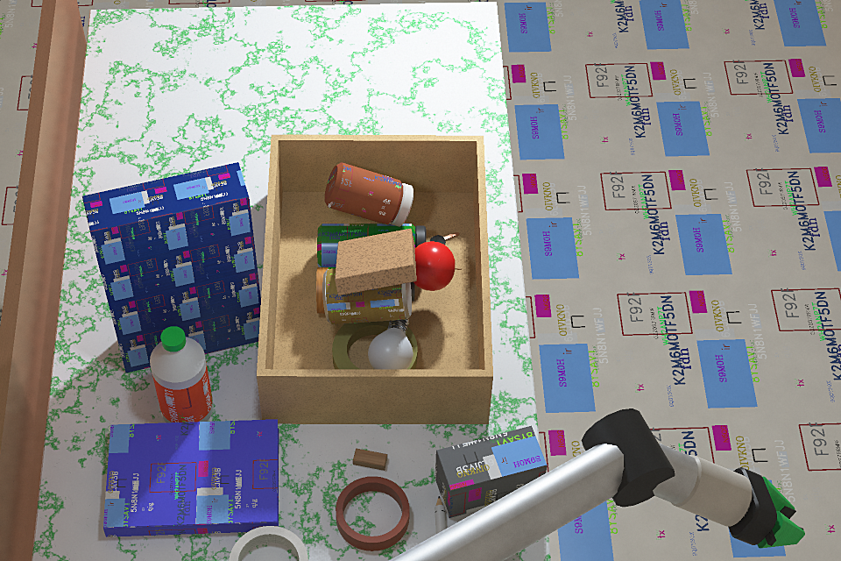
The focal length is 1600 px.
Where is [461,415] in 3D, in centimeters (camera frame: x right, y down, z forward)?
(5.4, 17.7, 210.8)

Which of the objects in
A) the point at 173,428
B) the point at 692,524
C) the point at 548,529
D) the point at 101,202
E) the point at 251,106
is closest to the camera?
the point at 548,529

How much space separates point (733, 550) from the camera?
2961mm

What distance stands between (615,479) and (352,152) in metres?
0.82

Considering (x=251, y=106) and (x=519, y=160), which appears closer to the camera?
(x=251, y=106)

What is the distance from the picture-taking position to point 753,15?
3758 millimetres

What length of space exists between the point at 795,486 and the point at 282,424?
129.8 cm

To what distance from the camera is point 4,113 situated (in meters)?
3.55

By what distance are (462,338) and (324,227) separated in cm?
24.7

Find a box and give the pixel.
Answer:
(178,261)

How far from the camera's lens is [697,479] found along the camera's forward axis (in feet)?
5.43

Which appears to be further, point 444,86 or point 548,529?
point 444,86

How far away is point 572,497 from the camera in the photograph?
157.5cm

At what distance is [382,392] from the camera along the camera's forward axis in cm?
206.0

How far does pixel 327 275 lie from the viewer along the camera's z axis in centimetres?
211.0

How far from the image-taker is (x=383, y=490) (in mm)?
2062

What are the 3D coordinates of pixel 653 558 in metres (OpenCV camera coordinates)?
(0.430, 0.513, 2.950)

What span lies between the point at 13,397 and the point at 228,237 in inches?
13.38
